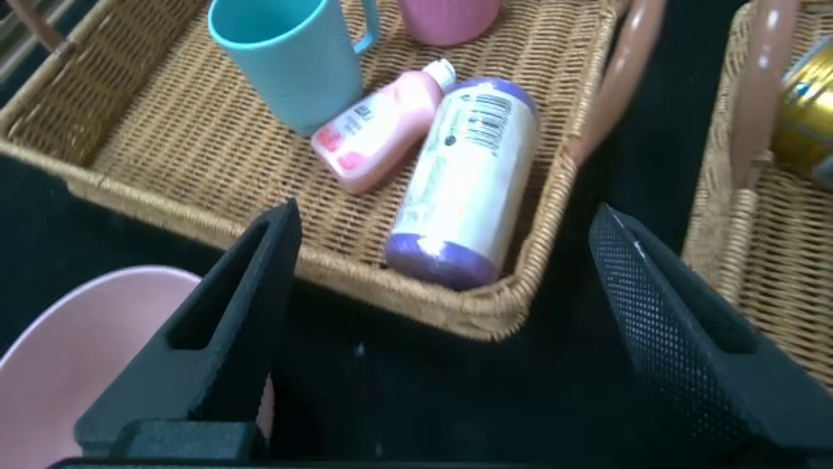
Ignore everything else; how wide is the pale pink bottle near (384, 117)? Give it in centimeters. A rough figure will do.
Somewhere near 5 cm.
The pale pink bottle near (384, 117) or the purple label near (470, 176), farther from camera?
The pale pink bottle lies farther out.
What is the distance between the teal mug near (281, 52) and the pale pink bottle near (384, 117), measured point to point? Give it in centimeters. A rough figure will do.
About 7 cm apart.
